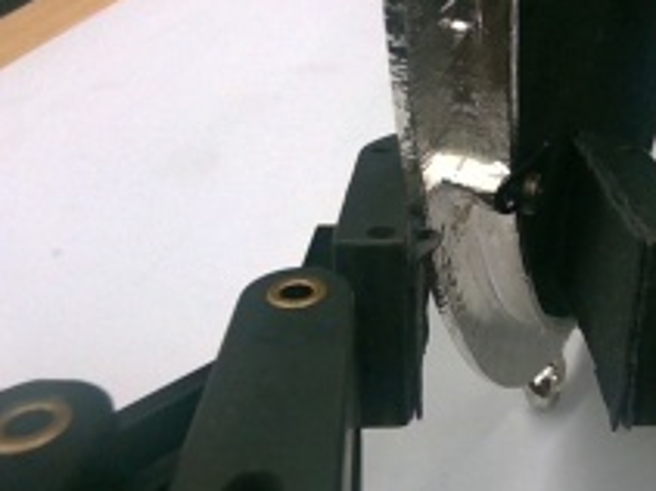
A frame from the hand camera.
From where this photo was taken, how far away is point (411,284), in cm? approx. 8.2 centimeters
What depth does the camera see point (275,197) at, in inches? approx. 9.2 inches
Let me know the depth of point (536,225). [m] approx. 0.096 meters
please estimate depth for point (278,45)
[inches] approx. 11.9 inches
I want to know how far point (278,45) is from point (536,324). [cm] approx. 23.0 centimeters
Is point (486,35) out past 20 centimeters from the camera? no
